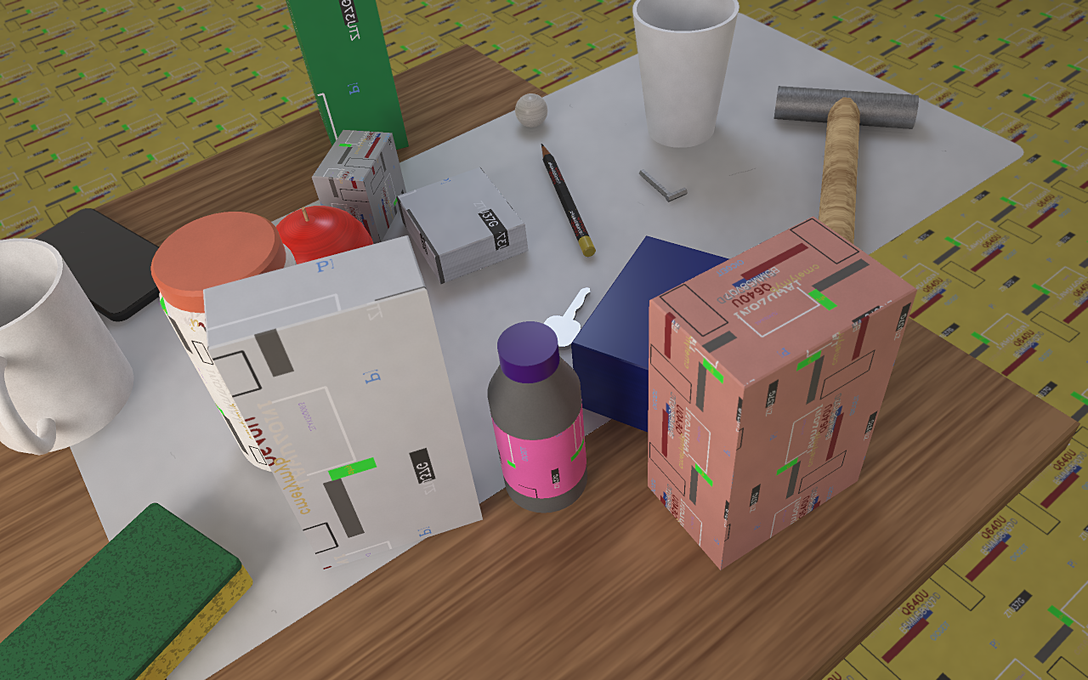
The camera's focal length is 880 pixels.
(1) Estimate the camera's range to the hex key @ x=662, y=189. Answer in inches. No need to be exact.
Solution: 27 in
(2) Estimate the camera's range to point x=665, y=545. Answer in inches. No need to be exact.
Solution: 19 in
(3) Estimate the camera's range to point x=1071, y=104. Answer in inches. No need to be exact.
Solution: 90 in
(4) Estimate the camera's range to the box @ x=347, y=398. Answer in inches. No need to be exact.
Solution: 16 in
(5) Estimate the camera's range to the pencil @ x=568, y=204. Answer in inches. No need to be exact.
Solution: 27 in
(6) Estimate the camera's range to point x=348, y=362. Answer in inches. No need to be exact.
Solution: 15 in
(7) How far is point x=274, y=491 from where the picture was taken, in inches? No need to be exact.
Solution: 21 in
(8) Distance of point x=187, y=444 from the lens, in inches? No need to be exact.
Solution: 22 in
